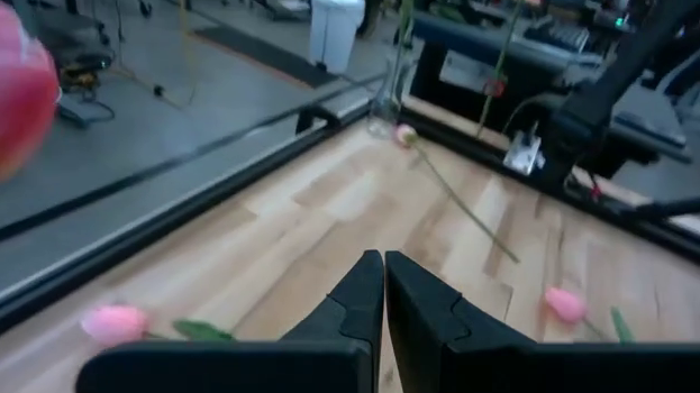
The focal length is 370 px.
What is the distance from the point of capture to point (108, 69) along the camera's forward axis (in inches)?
96.34

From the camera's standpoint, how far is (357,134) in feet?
2.225

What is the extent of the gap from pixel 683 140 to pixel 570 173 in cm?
43.6

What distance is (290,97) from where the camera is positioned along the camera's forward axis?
2693mm

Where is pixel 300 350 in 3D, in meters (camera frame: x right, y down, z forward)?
(-0.005, 0.015, 0.034)

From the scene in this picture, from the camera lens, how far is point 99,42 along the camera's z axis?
8.848 feet

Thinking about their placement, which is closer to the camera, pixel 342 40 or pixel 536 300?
pixel 536 300

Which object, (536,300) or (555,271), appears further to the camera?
(555,271)

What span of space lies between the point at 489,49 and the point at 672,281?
643mm

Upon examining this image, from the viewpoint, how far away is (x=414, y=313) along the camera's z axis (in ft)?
0.237

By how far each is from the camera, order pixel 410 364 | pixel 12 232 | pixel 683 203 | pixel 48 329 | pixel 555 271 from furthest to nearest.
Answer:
pixel 12 232 → pixel 683 203 → pixel 555 271 → pixel 48 329 → pixel 410 364

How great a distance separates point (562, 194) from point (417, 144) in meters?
0.272

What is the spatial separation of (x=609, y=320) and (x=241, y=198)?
1.599 feet

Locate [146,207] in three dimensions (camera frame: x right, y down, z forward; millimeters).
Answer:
(-872, 46, 1554)

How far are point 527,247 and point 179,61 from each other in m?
2.948

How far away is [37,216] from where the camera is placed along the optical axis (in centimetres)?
139.9

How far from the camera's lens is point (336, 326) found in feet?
0.202

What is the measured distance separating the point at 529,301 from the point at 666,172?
3.492 metres

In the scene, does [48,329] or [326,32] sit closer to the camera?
[48,329]

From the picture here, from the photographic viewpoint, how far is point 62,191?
1.521 m

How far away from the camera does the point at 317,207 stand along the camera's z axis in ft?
1.618

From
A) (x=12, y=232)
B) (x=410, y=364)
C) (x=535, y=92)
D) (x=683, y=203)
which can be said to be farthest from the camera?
(x=12, y=232)

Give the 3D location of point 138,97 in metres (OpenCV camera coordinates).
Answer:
(-1.307, -0.615, 2.249)
